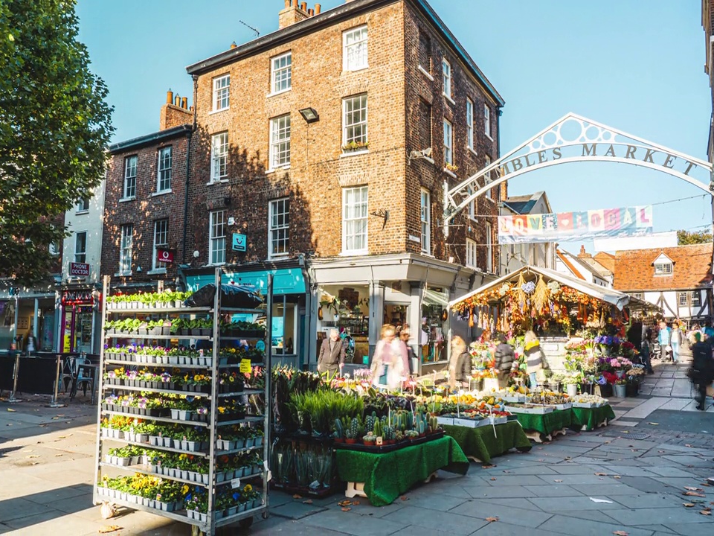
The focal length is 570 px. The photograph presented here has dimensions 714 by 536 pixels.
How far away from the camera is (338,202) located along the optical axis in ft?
63.2

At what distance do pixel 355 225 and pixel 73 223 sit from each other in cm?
1701

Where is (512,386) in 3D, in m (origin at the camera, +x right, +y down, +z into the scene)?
(3.09, 2.35, 11.14)

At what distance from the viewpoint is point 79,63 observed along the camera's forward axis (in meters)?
16.4

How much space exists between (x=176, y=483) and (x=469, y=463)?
4236 millimetres

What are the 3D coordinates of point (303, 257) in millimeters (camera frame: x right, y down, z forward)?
(-1811, -346, 19496)

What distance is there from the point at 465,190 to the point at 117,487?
1818 centimetres

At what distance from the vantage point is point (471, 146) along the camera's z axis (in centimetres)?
2394

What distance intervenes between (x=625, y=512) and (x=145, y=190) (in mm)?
23899

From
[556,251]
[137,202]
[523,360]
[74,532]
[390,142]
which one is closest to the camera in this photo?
[74,532]

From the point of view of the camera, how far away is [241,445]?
5561mm

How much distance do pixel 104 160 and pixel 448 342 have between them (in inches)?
519

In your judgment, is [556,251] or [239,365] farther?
[556,251]

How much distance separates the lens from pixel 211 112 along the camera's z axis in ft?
76.5

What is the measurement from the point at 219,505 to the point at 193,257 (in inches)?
740

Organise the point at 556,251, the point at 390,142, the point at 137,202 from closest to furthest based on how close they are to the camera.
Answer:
the point at 390,142, the point at 137,202, the point at 556,251

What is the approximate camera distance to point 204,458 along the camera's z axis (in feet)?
18.4

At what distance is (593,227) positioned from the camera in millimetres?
17101

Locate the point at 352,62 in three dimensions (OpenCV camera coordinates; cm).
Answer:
(-16, -712, 1973)

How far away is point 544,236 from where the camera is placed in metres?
18.0

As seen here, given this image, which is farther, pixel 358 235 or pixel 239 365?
pixel 358 235

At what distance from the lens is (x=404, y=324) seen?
18495 millimetres

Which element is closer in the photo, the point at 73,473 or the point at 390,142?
the point at 73,473
